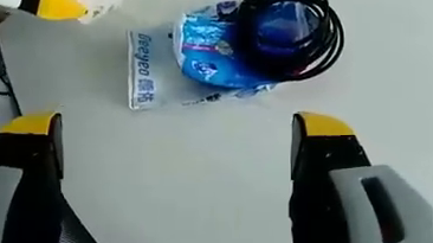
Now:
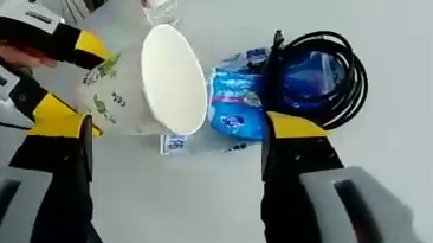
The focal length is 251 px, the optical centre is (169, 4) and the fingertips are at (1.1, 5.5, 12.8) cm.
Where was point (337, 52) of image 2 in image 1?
[313, 3]
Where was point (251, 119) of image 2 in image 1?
[224, 67]
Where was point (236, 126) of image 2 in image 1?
[208, 72]
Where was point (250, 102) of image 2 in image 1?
[221, 51]
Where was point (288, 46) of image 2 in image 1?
out of view
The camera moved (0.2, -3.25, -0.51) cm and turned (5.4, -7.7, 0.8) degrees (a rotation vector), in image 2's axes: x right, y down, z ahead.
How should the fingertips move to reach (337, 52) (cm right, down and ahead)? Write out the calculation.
Match in image 1: (313, 3)
Lens distortion: too large to triangulate
Depth ≈ 20.0 cm
Right of the camera ≈ 16.3 cm
Down from the camera ≈ 4.6 cm
Offset = (right, down, depth) − fingertips = (16.3, 4.6, 20.0) − (1.1, 5.5, 12.8) = (15.2, -0.9, 7.2) cm
Between the fingers? no
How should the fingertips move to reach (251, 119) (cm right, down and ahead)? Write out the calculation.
Match in image 1: (224, 67)
Lens distortion: too large to triangulate
Depth ≈ 20.7 cm
Right of the camera ≈ 7.6 cm
Down from the camera ≈ 10.6 cm
Offset = (right, down, depth) − fingertips = (7.6, 10.6, 20.7) − (1.1, 5.5, 12.8) = (6.5, 5.1, 7.9) cm
Between the fingers? no
